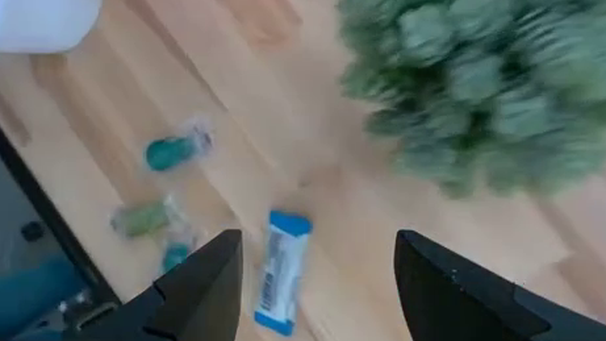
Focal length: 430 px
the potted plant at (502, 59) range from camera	6 inches
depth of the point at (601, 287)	11 inches
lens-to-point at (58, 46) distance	13 inches
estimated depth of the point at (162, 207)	14 inches
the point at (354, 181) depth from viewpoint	12 inches
